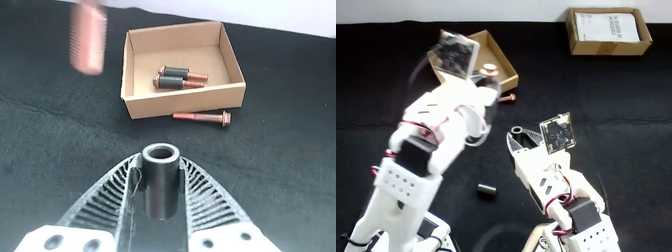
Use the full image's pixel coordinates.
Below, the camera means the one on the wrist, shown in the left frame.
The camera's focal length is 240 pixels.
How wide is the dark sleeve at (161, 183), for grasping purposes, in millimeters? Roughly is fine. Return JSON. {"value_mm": 18}
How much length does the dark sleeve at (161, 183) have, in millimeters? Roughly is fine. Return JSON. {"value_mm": 41}
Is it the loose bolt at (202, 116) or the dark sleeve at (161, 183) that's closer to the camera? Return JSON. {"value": "dark sleeve"}
